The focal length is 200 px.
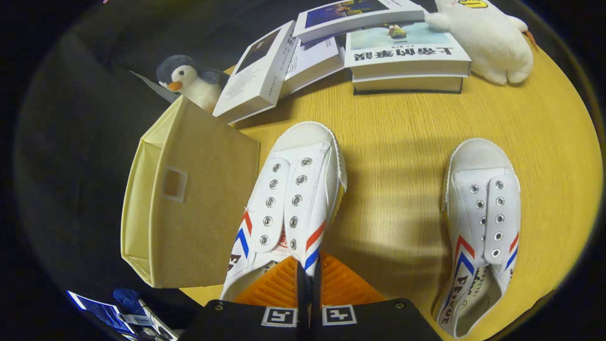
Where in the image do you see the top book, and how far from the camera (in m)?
[405, 47], 0.193 m

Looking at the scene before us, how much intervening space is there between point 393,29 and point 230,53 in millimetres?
617

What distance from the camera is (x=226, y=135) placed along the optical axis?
29.0 centimetres

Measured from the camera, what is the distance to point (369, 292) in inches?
3.21

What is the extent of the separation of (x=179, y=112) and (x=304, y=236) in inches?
8.81

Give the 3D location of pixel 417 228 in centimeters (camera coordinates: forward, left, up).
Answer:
(19.8, -13.1, -7.6)

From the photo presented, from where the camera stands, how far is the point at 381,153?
247 millimetres

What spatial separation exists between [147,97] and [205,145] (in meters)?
0.971

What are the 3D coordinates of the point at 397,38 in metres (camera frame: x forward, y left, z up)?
(0.205, -0.131, 0.217)

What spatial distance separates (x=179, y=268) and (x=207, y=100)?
1.372 feet

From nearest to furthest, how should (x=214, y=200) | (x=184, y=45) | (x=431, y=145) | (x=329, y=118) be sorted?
(x=431, y=145), (x=214, y=200), (x=329, y=118), (x=184, y=45)

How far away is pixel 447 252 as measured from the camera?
169mm

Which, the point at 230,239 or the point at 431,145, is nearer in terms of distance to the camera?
the point at 431,145

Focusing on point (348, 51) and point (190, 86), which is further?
point (190, 86)

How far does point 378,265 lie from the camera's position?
0.207 m

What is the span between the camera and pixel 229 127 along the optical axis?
300 mm

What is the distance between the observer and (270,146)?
35.3 centimetres

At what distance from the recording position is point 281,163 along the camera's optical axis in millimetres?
171
